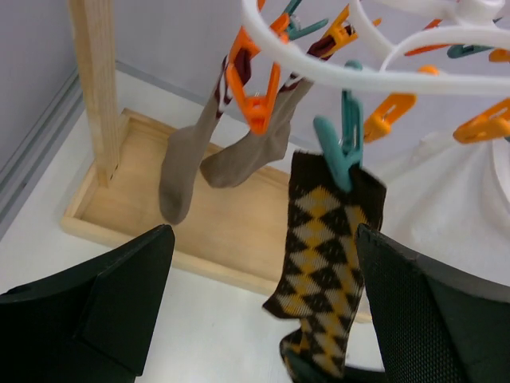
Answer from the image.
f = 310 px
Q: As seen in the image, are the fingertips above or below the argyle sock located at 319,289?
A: above
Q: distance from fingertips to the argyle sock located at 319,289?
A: 14.9 cm
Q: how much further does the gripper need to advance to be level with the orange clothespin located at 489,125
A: 10.0 cm
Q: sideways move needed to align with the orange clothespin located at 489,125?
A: right: 16.4 cm
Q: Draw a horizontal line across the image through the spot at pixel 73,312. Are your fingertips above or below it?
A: above
